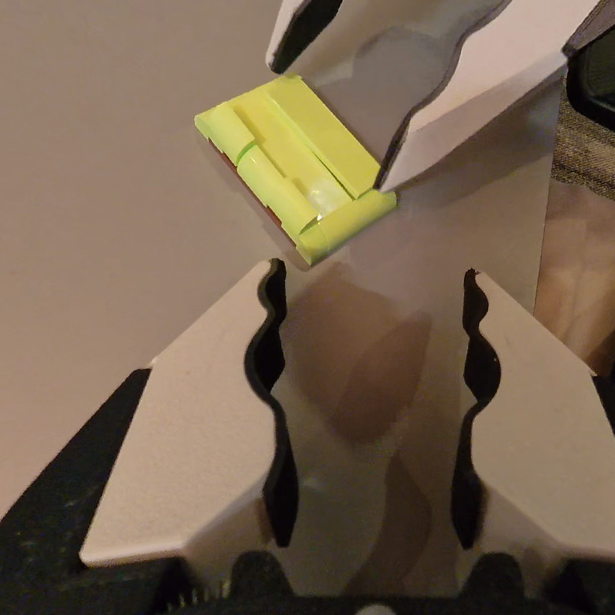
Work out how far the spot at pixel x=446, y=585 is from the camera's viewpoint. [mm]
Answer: roughly 134 mm
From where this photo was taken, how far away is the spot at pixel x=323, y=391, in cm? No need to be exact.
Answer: roughly 15 cm
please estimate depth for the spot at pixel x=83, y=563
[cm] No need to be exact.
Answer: roughly 7 cm
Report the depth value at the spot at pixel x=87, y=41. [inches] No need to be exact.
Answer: roughly 7 in
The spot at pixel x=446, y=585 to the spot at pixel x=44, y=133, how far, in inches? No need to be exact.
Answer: roughly 7 in
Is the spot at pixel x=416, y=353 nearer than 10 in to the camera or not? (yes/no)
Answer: yes
